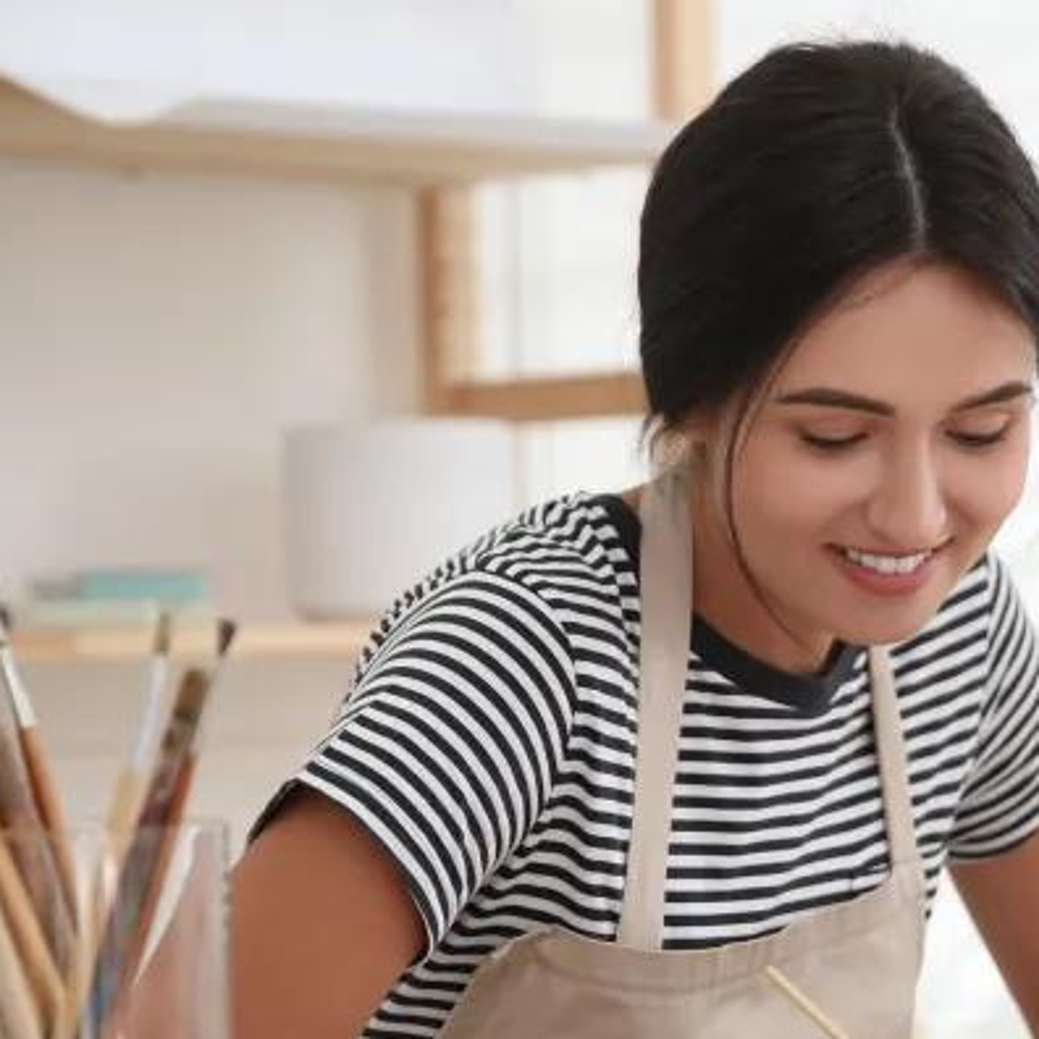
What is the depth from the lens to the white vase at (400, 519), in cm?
270.5
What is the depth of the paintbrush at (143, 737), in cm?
92.6
